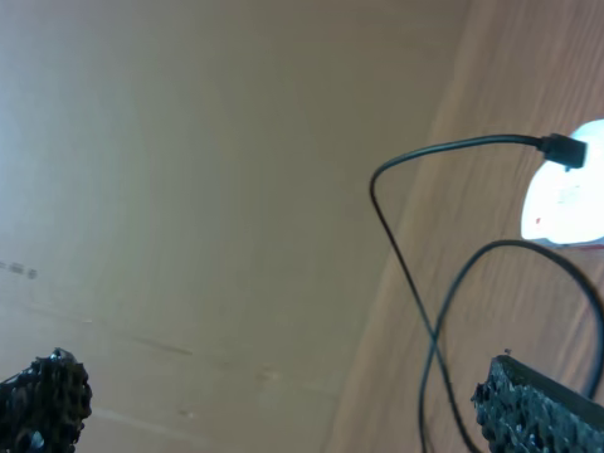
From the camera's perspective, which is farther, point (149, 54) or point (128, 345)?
point (128, 345)

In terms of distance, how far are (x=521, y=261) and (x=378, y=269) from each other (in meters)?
0.315

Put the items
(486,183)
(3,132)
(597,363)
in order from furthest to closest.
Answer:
(3,132) → (486,183) → (597,363)

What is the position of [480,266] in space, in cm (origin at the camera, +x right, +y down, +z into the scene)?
(16.6, 3.7, 38.5)

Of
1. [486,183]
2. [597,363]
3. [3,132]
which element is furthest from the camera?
[3,132]

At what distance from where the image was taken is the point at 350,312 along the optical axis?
64.3 cm

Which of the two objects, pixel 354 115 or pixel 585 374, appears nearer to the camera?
pixel 585 374

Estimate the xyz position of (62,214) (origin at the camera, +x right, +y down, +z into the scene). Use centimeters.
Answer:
(-36.2, -1.8, 60.3)

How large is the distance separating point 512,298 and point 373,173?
33.2 cm

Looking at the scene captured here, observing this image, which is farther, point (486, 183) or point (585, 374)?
point (486, 183)

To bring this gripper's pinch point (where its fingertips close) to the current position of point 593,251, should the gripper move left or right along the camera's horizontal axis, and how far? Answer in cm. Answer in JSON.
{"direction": "right", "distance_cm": 19.0}

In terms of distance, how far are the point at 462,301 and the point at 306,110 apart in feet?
1.170

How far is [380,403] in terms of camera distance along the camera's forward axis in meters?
0.508

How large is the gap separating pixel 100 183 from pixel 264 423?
0.455 meters

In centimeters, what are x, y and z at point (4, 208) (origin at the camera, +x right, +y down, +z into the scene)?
(-44.9, -2.8, 59.7)

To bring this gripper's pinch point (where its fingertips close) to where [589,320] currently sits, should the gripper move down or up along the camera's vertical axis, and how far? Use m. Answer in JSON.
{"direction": "down", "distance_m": 0.023}

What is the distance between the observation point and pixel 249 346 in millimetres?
640

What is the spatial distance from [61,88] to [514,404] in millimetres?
680

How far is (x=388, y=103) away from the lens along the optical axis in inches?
24.30

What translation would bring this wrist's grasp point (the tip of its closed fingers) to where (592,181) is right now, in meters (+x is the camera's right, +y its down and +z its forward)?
(0.150, -0.057, 0.115)

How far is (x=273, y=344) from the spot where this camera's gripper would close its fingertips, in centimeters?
56.8

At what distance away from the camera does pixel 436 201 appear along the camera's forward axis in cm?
51.5

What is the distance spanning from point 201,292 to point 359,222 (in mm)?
265

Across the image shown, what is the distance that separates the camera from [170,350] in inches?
24.94

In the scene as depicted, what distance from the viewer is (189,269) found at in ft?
2.041

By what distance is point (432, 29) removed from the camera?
612mm

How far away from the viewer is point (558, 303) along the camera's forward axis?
0.283 metres
